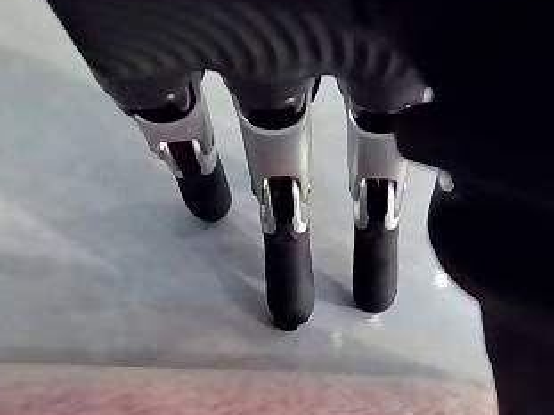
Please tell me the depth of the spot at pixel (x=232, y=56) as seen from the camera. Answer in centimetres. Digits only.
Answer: 8.4
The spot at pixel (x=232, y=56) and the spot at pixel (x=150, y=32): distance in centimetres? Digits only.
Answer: 1.1
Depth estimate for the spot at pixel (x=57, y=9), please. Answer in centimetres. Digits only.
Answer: 8.3
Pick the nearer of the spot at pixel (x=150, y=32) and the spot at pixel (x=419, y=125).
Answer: spot at pixel (x=419, y=125)
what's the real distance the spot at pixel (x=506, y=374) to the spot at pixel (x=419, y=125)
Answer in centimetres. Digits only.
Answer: 3.2
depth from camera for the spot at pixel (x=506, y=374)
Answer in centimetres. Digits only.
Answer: 6.1
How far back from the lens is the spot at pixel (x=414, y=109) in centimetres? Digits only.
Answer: 6.3
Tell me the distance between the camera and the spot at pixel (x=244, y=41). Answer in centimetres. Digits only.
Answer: 8.0
